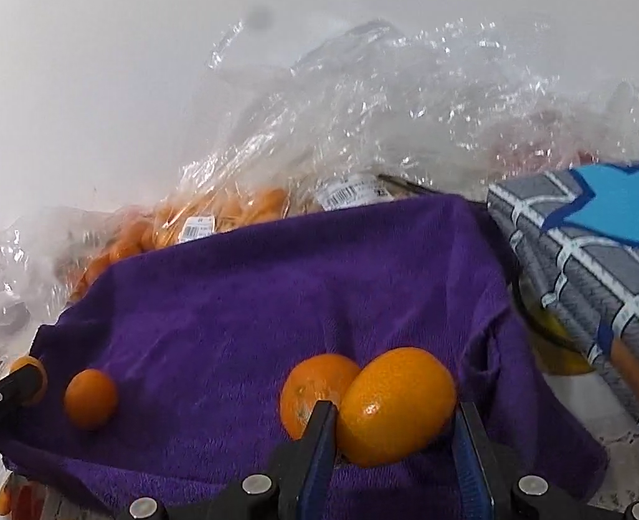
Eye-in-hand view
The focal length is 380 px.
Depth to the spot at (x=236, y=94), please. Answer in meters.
approx. 0.392 meters
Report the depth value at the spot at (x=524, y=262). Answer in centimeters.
approx. 19.3 centimeters
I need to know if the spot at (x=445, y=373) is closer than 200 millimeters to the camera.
yes
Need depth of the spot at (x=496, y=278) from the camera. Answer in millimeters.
approx. 160 millimeters
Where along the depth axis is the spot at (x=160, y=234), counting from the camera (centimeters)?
approx. 40.9 centimeters
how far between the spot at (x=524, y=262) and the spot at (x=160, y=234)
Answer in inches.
approx. 14.4 inches
